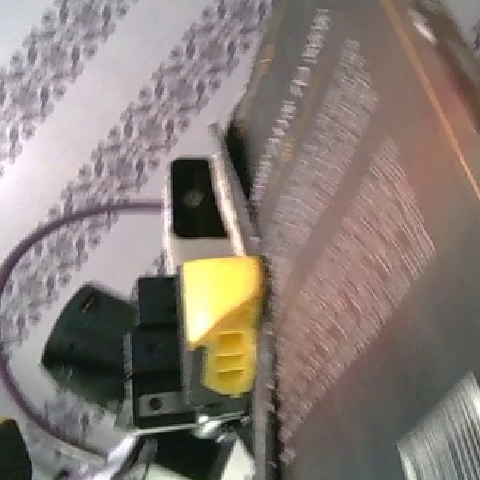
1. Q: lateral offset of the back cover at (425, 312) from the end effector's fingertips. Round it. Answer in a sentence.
To be in line with the back cover at (425, 312), the fingertips should slide 2 centimetres to the right.
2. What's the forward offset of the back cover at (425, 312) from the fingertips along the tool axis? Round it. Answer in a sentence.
The forward distance from the fingertips along the gripper's pointing direction to the back cover at (425, 312) is 2 centimetres.
